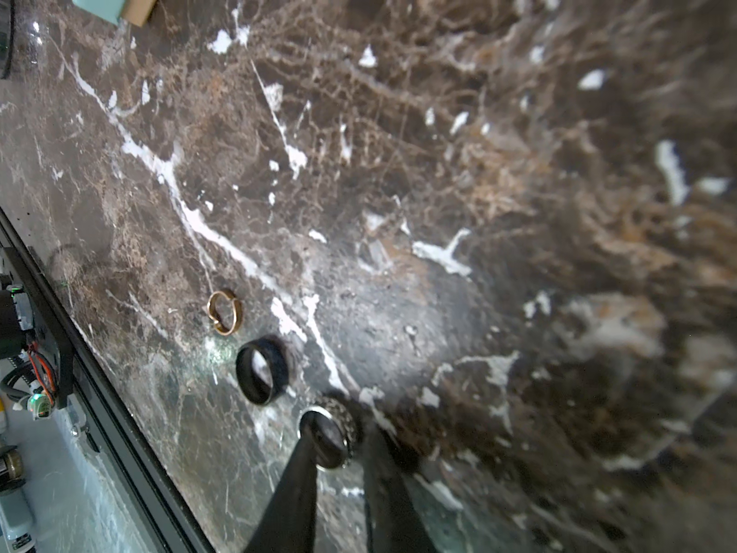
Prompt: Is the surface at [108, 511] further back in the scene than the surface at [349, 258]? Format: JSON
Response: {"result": true}

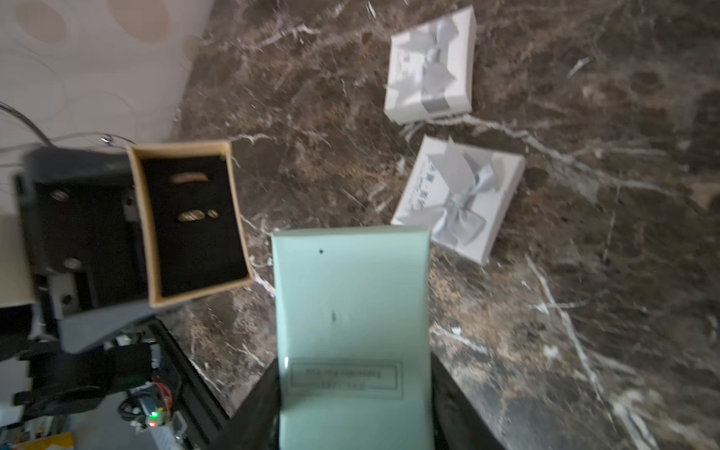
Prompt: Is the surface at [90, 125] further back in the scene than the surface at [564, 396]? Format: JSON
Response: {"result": true}

